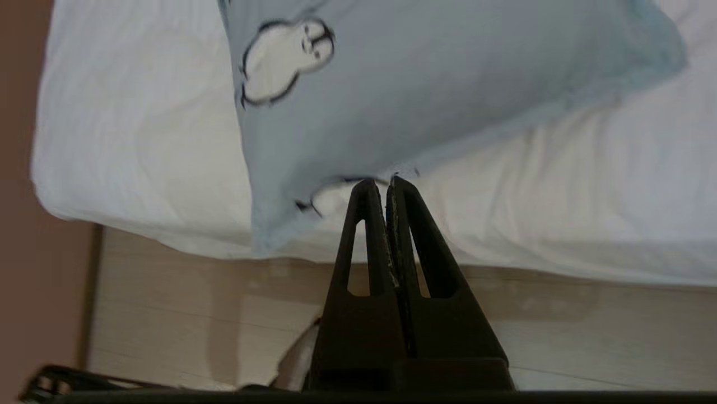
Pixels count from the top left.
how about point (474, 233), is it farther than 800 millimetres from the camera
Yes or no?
no
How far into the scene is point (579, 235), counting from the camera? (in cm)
About 31.5 centimetres from the camera.
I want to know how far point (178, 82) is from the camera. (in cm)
Point (178, 82) sits about 54.7 centimetres away.
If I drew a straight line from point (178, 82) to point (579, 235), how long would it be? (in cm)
It comes to 56.5 centimetres.
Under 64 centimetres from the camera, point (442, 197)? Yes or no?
yes
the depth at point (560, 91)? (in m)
The camera is 0.267 metres from point (560, 91).
